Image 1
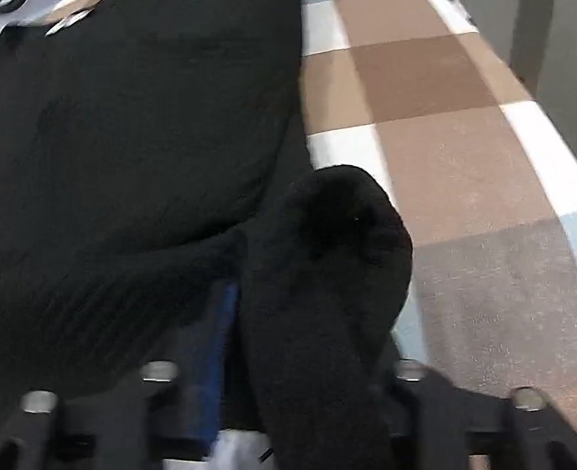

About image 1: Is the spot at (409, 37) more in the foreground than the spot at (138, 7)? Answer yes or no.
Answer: Yes.
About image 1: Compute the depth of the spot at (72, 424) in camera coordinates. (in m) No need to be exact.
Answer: 0.07
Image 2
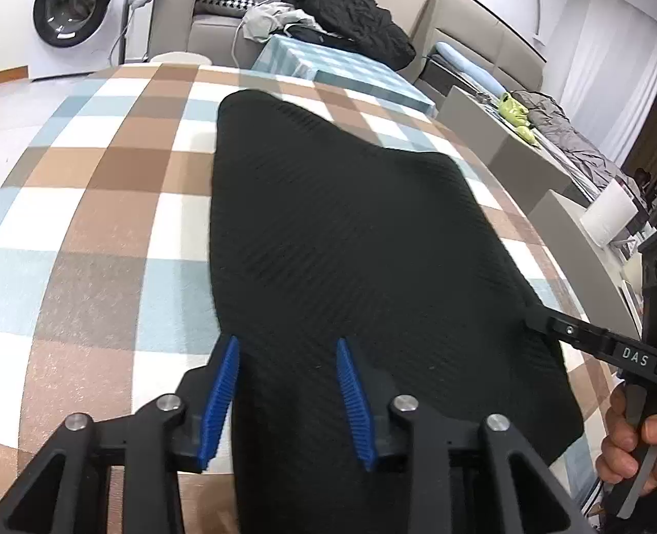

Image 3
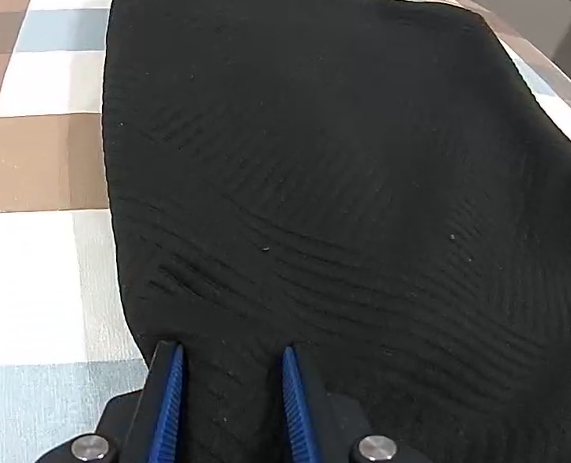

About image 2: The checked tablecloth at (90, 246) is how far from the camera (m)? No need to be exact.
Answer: 0.18
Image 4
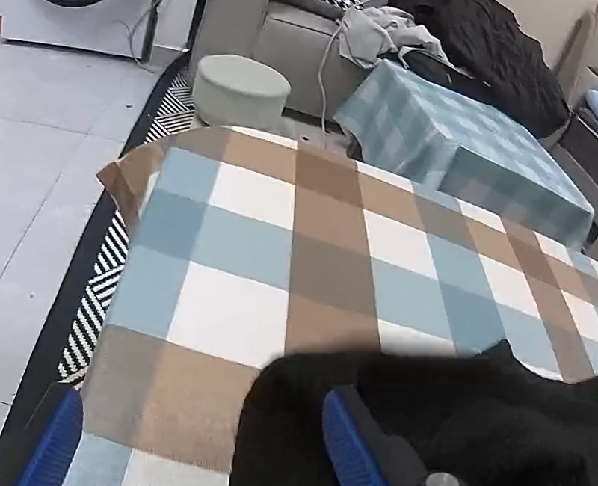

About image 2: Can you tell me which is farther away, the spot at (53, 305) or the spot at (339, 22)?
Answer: spot at (339, 22)
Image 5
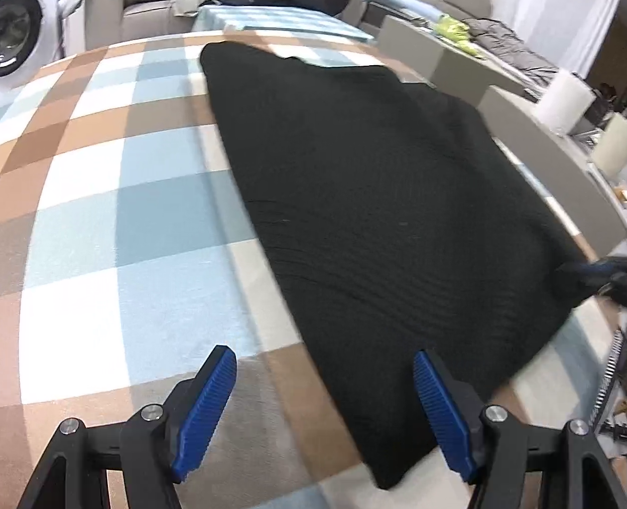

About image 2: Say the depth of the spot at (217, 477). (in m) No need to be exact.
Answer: 0.13
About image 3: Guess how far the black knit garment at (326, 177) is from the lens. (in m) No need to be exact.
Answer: 0.19
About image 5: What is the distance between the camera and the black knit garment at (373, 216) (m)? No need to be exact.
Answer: 0.19
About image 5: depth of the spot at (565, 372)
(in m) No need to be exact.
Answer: 0.16
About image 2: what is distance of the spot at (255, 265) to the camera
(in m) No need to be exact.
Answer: 0.20
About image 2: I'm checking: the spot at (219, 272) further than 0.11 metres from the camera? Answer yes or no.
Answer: Yes.
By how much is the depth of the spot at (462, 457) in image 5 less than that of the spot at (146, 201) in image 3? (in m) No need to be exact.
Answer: 0.10
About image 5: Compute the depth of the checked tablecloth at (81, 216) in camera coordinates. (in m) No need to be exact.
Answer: 0.17
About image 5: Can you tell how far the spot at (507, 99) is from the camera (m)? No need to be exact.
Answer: 0.48
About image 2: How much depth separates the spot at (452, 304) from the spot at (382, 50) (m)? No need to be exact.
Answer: 1.34
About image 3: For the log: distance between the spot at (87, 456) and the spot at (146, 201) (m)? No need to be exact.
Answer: 0.10
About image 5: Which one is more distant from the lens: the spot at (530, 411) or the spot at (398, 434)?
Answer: spot at (530, 411)
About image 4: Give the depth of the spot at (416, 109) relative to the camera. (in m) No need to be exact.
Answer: 1.30
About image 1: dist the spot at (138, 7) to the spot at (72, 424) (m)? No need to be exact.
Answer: 0.36
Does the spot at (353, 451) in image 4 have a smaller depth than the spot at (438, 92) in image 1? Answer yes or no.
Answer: Yes.
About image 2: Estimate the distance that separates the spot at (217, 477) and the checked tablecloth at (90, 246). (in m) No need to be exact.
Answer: 0.17
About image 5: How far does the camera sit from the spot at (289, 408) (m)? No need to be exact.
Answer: 0.13
